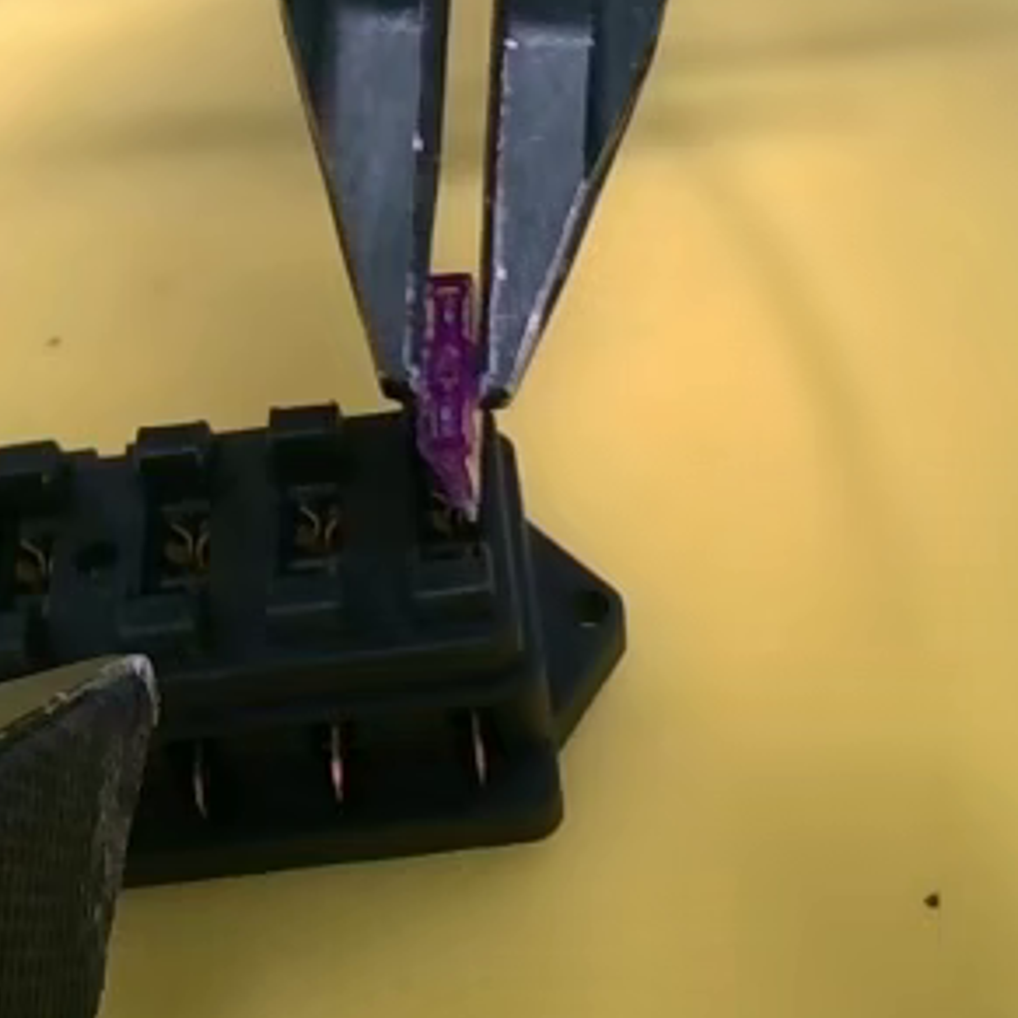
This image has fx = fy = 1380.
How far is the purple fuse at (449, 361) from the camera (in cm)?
13.7
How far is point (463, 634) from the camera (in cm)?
13.3
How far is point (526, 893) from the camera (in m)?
0.145
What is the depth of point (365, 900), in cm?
14.7
